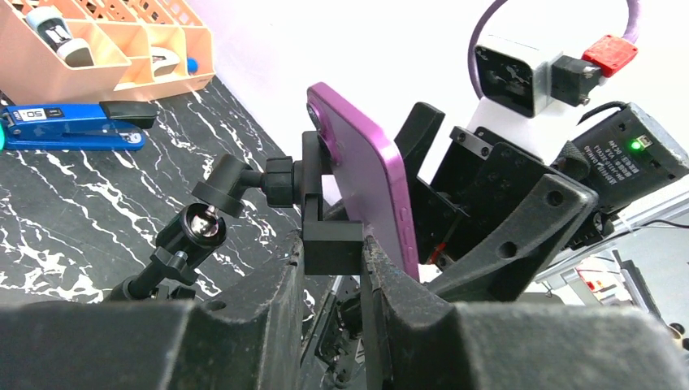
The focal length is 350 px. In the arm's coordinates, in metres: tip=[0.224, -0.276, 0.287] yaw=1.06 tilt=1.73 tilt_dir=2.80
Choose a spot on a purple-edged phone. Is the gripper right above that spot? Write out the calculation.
Purple-edged phone: at (369, 174)
Going straight down, the gripper lands at: (332, 240)
Error right in the picture ≈ -0.011 m (measured parallel to the ground, though from here the point appears right of the landing spot)
Error up in the picture ≈ 0.008 m
Picture right, in the arm's axes = (cos(yaw), sin(yaw)) = (cos(1.06), sin(1.06)) = (0.489, 0.872)
Picture up, in the arm's axes = (-sin(yaw), cos(yaw)) = (-0.872, 0.489)
Move = error right × picture right + error up × picture up = -0.011 × (0.489, 0.872) + 0.008 × (-0.872, 0.489) = (-0.012, -0.006) m
Goal = tip + move = (0.224, -0.276) + (-0.012, -0.006) = (0.212, -0.282) m
Distance to move = √((-0.012)² + (-0.006)²) = 0.013 m
Lined up (within 0.02 m)? 0.013 < 0.02, so yes
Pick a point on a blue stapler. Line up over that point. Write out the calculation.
Blue stapler: at (101, 126)
Going straight down, the gripper lands at: (332, 240)
Error right in the picture ≈ -0.131 m
Error up in the picture ≈ 0.259 m
Picture right, in the arm's axes = (cos(yaw), sin(yaw)) = (cos(1.06), sin(1.06)) = (0.489, 0.872)
Picture up, in the arm's axes = (-sin(yaw), cos(yaw)) = (-0.872, 0.489)
Move = error right × picture right + error up × picture up = -0.131 × (0.489, 0.872) + 0.259 × (-0.872, 0.489) = (-0.290, 0.012) m
Goal = tip + move = (0.224, -0.276) + (-0.290, 0.012) = (-0.066, -0.264) m
Distance to move = √((-0.290)² + 0.012²) = 0.290 m
Lined up to begin with (within 0.02 m)? 0.290 ≥ 0.02, so no
